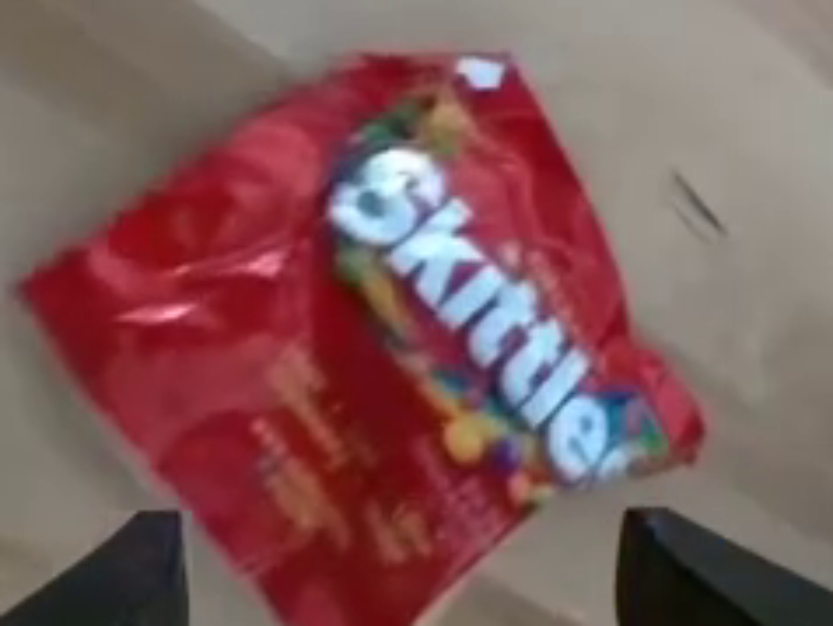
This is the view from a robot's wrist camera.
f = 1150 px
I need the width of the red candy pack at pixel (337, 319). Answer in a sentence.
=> Measured across, the red candy pack at pixel (337, 319) comes to 6.6 centimeters.
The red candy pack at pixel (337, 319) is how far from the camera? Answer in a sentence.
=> The red candy pack at pixel (337, 319) appears at a camera distance of 14.4 centimeters.
